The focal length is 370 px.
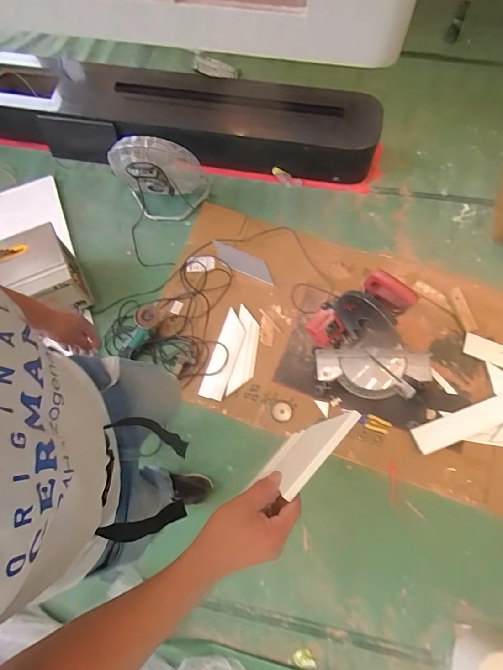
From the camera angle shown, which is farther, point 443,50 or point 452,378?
point 443,50

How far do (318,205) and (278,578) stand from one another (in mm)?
1633

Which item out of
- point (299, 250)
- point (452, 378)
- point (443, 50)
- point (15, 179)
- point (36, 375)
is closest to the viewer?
point (36, 375)

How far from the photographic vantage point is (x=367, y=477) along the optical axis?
1363 millimetres

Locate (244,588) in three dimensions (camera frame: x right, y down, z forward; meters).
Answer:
(-0.025, 0.886, 1.249)

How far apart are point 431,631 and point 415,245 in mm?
1509

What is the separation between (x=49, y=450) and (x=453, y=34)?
9.560 feet

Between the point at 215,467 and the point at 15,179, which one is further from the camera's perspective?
the point at 15,179

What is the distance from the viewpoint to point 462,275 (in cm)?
163.6

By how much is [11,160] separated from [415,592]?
2626 mm

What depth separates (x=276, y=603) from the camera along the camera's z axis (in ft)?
4.034

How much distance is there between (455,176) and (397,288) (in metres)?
1.082

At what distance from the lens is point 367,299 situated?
3.908 ft

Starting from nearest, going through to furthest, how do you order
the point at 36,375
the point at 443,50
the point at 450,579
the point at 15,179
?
the point at 36,375 → the point at 450,579 → the point at 15,179 → the point at 443,50

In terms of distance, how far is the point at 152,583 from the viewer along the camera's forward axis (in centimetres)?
38.9

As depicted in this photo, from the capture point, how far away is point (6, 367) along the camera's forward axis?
1.008ft

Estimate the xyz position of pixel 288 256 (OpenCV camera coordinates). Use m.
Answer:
(0.171, -0.366, 1.719)

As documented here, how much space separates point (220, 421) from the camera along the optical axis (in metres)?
1.443

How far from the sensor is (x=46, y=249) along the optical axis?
145.2 centimetres

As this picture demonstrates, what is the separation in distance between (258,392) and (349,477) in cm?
47.8

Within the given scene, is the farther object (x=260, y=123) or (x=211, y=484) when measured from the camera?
(x=260, y=123)

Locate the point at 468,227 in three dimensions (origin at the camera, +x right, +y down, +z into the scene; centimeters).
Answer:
(103.9, -51.6, 174.5)

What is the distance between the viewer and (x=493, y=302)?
5.141 feet
